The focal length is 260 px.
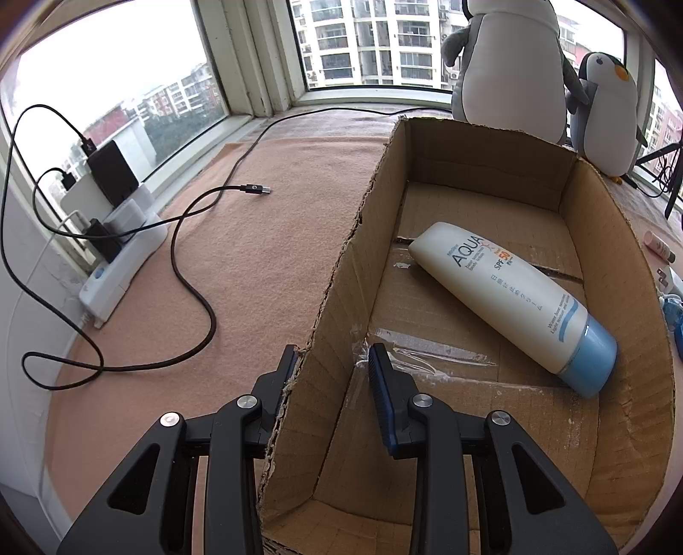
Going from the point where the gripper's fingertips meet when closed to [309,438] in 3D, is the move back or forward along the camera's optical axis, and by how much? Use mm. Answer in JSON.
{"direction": "back", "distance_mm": 48}

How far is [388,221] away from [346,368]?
0.094m

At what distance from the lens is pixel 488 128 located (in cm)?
15.5

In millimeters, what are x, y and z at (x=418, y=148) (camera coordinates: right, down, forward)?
(68, -112, 190)

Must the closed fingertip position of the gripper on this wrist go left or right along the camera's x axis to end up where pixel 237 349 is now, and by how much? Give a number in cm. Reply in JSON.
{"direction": "left", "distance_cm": 6.0}

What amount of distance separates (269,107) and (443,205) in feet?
1.344

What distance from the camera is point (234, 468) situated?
0.050 meters

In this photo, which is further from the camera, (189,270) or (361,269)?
(189,270)

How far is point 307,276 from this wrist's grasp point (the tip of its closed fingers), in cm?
6.2

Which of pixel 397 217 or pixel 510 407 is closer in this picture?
pixel 510 407

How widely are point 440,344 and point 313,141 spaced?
0.947ft

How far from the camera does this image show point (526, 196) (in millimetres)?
179

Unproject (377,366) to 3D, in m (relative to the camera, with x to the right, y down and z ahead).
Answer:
(0.017, 0.033, 0.102)

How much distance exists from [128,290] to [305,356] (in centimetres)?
22.6

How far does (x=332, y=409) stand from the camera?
10.2 cm

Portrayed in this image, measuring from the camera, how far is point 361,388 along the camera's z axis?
12.0 centimetres

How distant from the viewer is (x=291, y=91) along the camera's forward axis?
15.77 inches

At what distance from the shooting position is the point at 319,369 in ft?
0.281

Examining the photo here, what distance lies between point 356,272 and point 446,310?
65 mm

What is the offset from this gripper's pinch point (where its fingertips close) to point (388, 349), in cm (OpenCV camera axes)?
(2.8, -0.1, 0.2)

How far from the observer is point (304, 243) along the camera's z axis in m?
0.192

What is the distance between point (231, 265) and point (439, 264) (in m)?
0.147

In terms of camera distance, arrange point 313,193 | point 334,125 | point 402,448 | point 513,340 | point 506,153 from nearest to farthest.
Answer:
point 402,448 < point 513,340 < point 506,153 < point 313,193 < point 334,125

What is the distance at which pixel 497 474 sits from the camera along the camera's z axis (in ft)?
0.150

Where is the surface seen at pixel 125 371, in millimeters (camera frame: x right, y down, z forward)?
(-162, 67, 146)

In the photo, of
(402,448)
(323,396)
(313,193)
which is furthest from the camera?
(313,193)

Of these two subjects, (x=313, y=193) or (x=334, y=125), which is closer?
(x=313, y=193)
